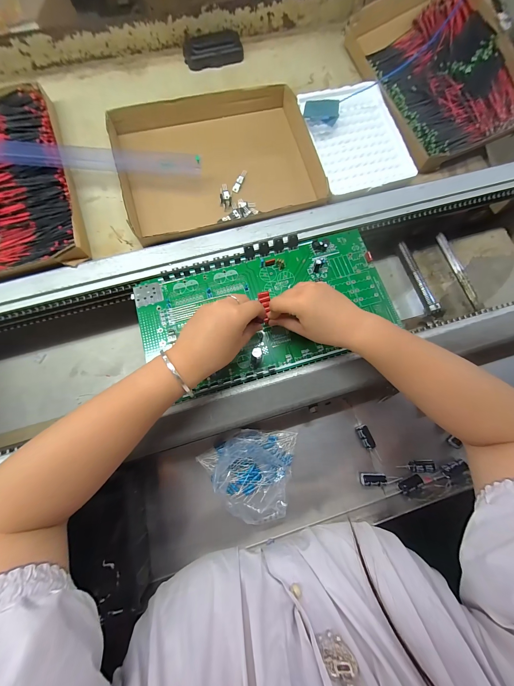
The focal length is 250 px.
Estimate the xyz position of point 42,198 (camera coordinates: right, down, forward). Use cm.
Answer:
(-32.7, -22.0, 38.6)

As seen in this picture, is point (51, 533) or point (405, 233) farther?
point (405, 233)

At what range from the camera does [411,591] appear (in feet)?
0.648

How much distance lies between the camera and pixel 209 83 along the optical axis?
458mm

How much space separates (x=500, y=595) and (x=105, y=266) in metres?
0.522

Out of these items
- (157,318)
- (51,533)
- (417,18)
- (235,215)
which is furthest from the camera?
(417,18)

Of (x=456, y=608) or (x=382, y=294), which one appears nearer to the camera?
(x=456, y=608)

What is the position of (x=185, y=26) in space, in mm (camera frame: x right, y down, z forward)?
(-128, -562, 451)

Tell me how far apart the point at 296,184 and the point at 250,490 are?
486mm

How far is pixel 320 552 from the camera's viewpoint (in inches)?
9.44

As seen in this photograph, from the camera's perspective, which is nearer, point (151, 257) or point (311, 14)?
point (151, 257)

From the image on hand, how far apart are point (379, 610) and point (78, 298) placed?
475mm

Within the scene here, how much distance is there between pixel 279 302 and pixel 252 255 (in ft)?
0.434

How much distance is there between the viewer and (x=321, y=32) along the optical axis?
1.652 feet

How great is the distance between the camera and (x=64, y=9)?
799mm

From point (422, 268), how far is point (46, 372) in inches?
29.07

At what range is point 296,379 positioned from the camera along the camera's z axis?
1.099 feet

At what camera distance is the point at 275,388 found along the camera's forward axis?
1.082 ft

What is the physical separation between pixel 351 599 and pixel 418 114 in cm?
66.8

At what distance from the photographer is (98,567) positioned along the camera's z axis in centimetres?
32.0

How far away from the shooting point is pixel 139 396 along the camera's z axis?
0.231 m

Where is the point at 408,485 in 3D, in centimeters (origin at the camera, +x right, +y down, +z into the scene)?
(21.0, 19.7, 35.2)

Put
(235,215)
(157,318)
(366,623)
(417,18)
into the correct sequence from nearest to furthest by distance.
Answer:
(366,623) < (157,318) < (235,215) < (417,18)
